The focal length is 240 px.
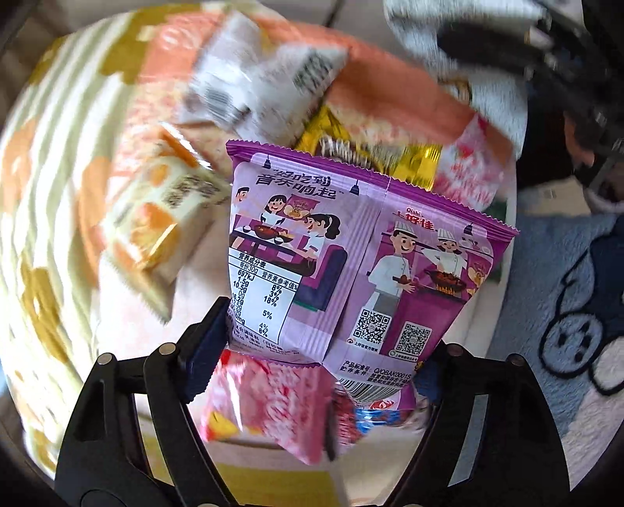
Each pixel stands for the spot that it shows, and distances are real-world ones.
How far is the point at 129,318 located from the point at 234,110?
0.235 metres

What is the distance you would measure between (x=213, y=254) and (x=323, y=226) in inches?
6.29

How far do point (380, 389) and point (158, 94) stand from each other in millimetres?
326

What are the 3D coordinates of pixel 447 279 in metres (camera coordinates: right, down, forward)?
(0.048, 0.014, 0.075)

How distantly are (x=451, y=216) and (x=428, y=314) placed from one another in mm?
39

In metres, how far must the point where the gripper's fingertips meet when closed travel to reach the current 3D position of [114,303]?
0.234

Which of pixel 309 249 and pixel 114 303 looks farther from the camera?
pixel 114 303

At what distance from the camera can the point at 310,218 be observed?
86 millimetres

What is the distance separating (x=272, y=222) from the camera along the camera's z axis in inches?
3.47

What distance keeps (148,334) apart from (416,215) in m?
0.267

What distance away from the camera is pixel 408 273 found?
78 millimetres

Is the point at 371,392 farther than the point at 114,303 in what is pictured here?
No

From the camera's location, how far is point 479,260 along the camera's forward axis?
77 millimetres

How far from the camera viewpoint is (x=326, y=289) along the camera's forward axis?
0.262ft

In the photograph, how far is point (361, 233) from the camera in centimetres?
8.3

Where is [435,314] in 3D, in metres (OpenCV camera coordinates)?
(0.043, 0.026, 0.074)

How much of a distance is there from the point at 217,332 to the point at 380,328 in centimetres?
6.6

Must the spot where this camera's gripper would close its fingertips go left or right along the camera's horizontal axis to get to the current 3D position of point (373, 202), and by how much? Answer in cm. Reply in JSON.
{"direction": "right", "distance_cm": 2.4}

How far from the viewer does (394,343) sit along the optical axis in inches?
2.97

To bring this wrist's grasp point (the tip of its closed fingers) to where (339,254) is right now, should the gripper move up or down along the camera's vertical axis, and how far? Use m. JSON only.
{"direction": "up", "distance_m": 0.030}

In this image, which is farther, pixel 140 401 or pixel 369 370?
pixel 140 401

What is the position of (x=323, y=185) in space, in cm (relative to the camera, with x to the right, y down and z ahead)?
(0.4, -2.2, 9.2)

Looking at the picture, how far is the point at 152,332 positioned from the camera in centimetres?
19.9

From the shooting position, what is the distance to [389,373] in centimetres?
7.7

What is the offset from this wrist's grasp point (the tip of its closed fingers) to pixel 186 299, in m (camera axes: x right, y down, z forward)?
(-0.124, 0.023, 0.077)
